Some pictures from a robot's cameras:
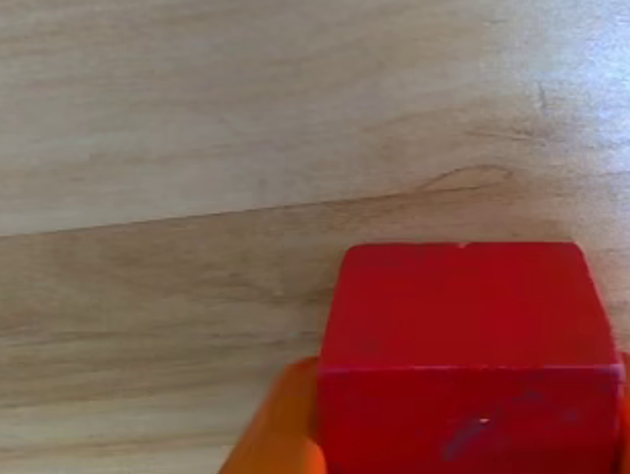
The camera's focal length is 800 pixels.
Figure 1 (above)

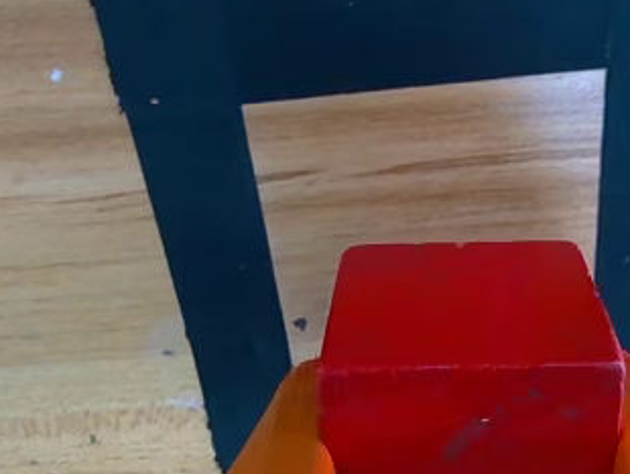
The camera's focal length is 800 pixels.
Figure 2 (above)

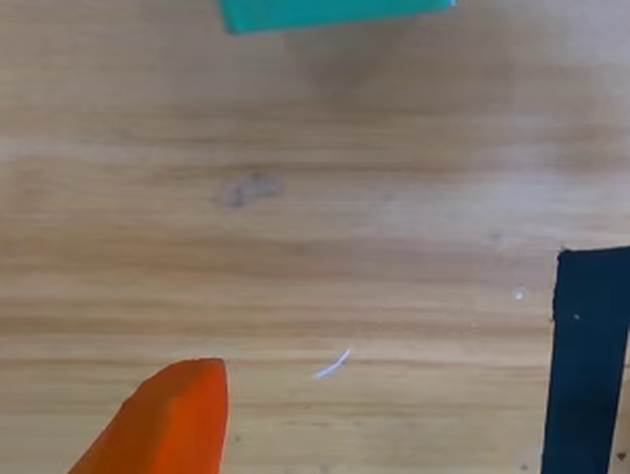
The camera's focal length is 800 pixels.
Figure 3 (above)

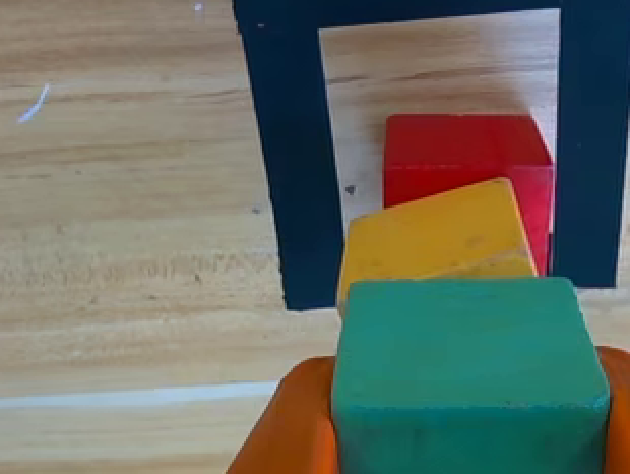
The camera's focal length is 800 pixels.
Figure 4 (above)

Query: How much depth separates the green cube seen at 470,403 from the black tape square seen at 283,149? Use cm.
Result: 11.8 centimetres
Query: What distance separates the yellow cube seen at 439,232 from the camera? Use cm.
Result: 16.6 centimetres
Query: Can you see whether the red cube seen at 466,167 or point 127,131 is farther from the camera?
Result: point 127,131
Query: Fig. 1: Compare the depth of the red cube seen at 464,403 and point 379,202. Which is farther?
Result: point 379,202
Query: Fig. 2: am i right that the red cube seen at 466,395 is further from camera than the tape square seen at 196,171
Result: nope
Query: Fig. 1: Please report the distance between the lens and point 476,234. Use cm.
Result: 13.6 centimetres
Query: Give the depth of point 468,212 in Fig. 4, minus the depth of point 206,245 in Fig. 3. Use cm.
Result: -3.8 centimetres
